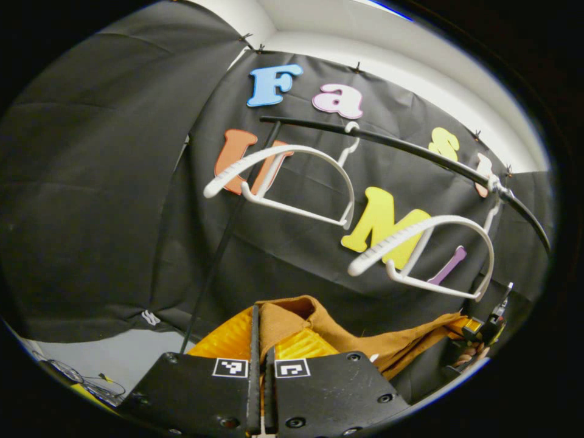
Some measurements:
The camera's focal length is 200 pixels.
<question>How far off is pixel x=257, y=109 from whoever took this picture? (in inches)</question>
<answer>~27.5 inches</answer>
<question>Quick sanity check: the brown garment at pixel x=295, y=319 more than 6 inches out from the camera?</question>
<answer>No</answer>
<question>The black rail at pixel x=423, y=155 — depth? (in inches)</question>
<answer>~8.0 inches</answer>
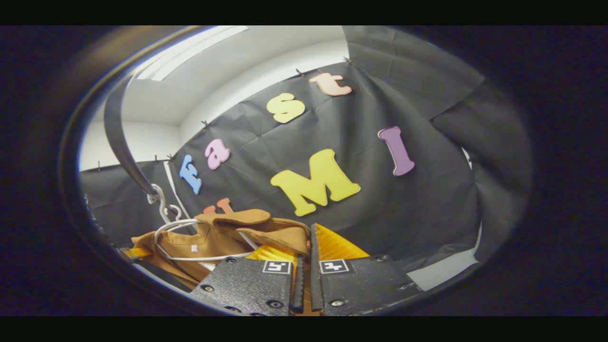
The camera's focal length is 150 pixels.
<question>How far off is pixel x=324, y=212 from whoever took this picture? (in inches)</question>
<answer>~26.1 inches</answer>
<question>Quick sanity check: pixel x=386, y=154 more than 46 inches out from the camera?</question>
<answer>No</answer>
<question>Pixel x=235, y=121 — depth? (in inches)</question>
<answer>~25.6 inches</answer>
